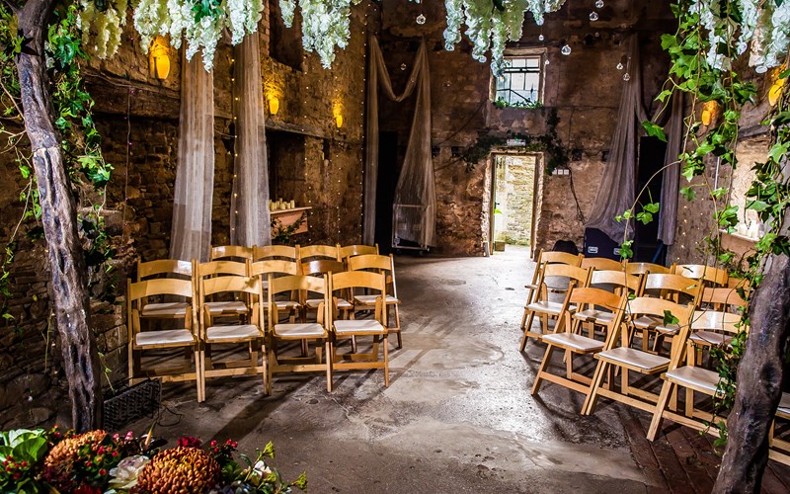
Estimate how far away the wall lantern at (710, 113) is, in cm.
753.7
